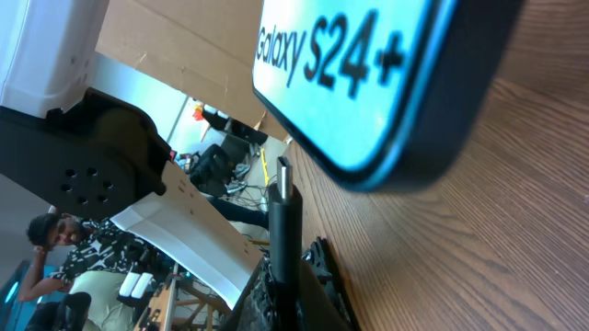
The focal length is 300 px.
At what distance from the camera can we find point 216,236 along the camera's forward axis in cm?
29.3

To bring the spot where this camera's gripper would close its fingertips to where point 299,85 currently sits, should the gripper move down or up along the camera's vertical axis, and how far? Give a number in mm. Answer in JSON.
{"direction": "up", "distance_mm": 49}

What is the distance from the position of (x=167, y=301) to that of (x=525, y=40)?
1625 mm

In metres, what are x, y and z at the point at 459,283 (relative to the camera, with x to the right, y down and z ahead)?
(0.182, 0.130, 0.323)

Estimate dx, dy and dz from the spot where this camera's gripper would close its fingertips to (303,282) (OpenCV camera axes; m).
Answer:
(0.003, -0.006, -0.022)

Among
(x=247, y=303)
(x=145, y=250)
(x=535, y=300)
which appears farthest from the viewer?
(x=145, y=250)

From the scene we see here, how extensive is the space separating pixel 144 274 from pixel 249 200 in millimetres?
1500

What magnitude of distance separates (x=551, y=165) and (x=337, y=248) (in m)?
0.33

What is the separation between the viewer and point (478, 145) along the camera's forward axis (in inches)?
14.45

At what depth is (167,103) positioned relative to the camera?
341.6 centimetres

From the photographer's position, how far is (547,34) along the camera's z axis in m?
0.35

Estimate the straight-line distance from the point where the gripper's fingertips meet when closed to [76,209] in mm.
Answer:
202

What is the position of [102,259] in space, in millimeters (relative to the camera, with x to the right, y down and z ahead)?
(-1035, 524, 1618)

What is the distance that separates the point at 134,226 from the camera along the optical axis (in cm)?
25.4

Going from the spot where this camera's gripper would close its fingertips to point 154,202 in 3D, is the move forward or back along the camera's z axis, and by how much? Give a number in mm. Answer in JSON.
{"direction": "forward", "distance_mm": 151}

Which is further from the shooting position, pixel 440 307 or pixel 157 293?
pixel 157 293

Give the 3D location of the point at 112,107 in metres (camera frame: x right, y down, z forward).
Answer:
(-0.152, -0.048, 0.252)

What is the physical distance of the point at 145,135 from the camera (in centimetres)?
25.4

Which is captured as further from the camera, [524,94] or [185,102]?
[185,102]

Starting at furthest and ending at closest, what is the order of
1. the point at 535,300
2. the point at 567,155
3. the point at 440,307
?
the point at 440,307 > the point at 567,155 > the point at 535,300

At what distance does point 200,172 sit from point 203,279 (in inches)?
122.53

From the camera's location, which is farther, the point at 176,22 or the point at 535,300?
the point at 176,22

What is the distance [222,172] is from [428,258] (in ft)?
10.42

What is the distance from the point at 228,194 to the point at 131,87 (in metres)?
1.60

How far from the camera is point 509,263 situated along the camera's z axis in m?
0.29

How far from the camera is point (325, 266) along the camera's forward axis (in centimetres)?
49.5

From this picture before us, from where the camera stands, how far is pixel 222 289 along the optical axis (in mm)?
320
